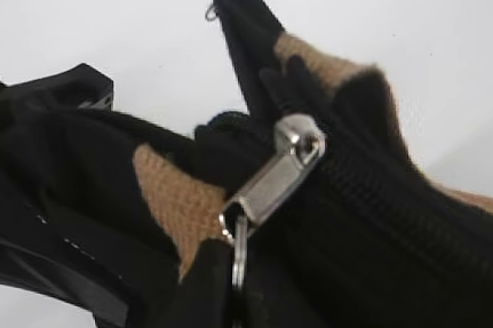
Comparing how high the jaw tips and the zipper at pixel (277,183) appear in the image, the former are lower.
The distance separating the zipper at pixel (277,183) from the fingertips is 0.030 m.
